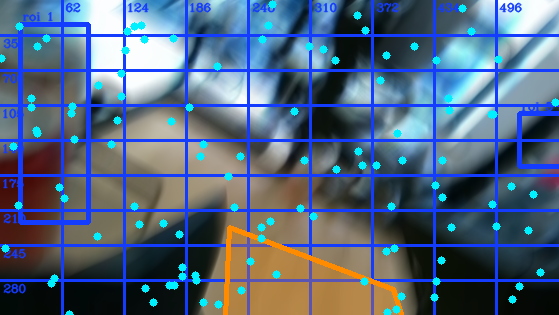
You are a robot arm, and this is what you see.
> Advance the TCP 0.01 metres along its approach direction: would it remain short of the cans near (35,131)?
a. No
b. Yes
b. Yes
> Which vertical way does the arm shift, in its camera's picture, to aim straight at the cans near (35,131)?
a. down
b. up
b. up
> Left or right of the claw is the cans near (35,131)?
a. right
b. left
b. left
